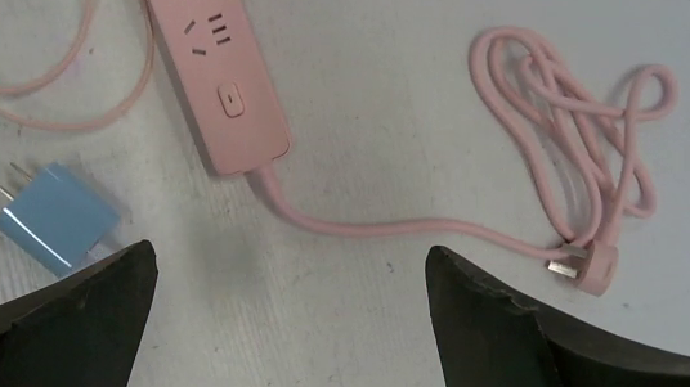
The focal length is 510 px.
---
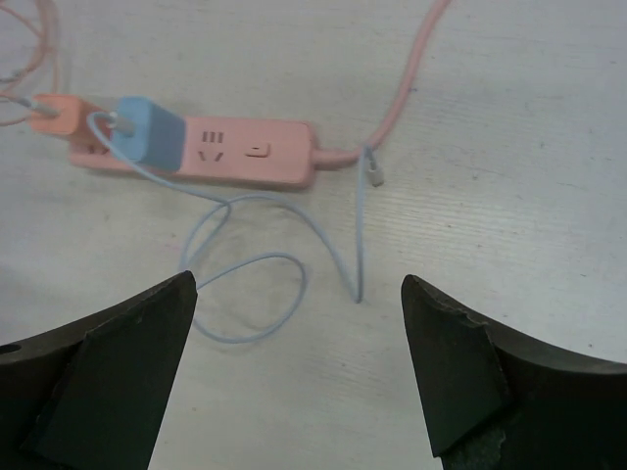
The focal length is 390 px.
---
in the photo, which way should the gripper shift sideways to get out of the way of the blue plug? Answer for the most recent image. right
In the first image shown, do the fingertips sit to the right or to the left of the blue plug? right
